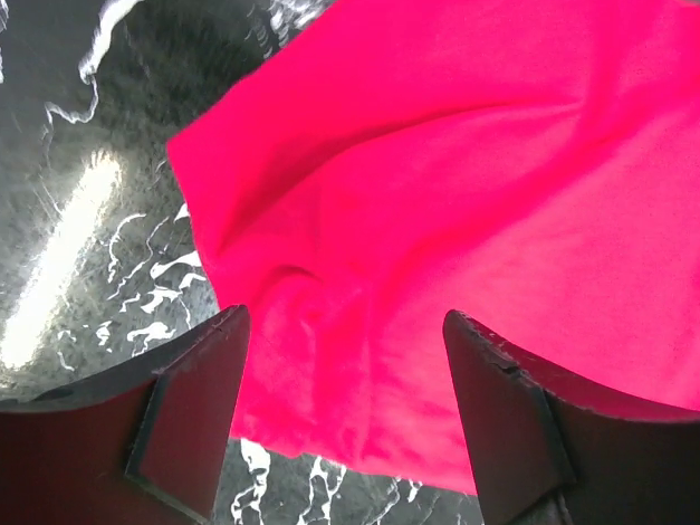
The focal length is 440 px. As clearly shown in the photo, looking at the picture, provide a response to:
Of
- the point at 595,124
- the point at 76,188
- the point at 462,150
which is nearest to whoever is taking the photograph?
the point at 76,188

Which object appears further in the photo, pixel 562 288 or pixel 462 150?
pixel 562 288

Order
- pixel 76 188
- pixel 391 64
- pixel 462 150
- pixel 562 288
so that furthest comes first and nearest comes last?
1. pixel 562 288
2. pixel 462 150
3. pixel 391 64
4. pixel 76 188

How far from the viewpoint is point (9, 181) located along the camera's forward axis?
0.203 meters

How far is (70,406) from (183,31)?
20.3cm

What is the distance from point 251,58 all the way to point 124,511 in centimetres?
21.1

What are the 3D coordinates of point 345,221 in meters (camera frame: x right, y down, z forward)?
(-0.002, -0.023, 0.247)

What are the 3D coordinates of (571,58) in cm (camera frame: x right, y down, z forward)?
(14.4, -13.3, 28.1)

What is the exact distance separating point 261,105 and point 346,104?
0.047 meters

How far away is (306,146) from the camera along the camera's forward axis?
238 millimetres

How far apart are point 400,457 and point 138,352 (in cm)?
18.4

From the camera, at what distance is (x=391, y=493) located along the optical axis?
1.033 feet

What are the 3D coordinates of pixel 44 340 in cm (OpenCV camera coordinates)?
(-15.7, 4.0, 22.2)

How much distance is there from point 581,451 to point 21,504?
0.077m

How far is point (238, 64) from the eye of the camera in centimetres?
22.3

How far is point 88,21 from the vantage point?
200mm

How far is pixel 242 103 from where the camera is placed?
22.7 cm

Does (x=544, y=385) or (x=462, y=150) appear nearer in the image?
(x=544, y=385)

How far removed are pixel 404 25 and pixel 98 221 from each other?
0.640 feet

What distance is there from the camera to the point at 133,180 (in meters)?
0.219

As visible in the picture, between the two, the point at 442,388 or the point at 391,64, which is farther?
the point at 442,388

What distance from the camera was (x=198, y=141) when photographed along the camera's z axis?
0.223 m

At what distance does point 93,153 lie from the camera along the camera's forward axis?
0.694 feet
